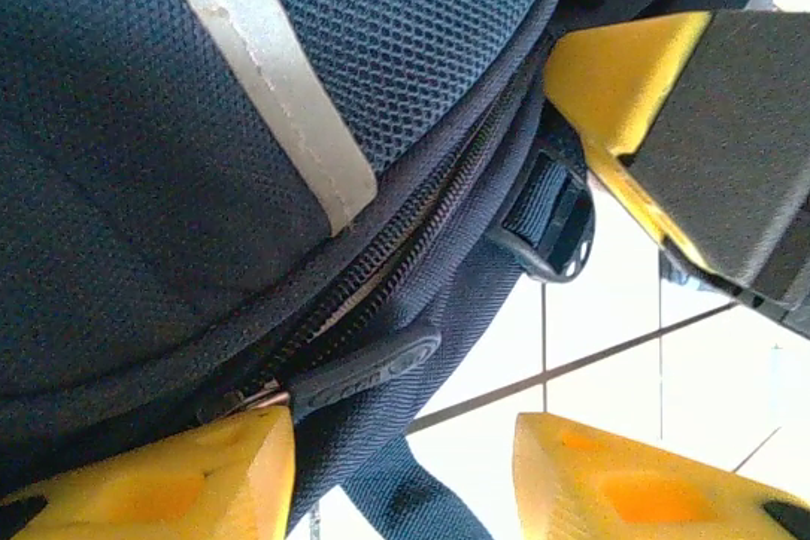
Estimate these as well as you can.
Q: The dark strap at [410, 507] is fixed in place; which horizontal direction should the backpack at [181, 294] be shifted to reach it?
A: right
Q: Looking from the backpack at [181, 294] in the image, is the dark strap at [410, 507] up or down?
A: down
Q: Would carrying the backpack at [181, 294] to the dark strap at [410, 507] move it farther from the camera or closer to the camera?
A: farther
